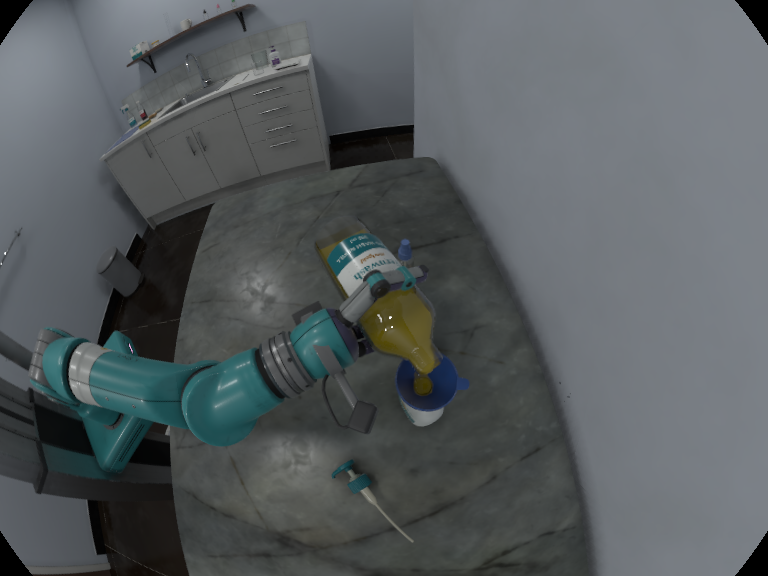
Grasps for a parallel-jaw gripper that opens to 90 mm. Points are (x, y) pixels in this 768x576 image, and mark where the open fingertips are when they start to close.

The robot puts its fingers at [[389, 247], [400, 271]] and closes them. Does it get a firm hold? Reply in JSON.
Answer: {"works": false, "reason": "slips"}

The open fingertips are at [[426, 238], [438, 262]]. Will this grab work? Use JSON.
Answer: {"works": false, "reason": "misses"}

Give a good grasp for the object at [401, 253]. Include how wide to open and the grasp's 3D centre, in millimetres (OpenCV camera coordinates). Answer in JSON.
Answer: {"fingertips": [[392, 255], [417, 255]], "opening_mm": 41, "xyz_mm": [35, -54, 451]}

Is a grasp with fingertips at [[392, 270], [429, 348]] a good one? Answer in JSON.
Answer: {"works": false, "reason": "off_balance"}

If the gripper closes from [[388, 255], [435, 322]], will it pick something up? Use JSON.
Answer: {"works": false, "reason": "off_balance"}

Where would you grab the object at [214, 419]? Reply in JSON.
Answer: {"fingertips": [[298, 315], [337, 389]]}

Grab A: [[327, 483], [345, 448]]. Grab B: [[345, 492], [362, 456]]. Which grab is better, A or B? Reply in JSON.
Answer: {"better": "B", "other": "slips"}

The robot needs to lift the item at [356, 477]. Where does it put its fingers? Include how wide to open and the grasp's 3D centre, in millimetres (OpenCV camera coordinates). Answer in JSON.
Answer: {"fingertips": [[337, 460], [364, 495]], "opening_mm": 67, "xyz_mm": [-49, 276, 330]}

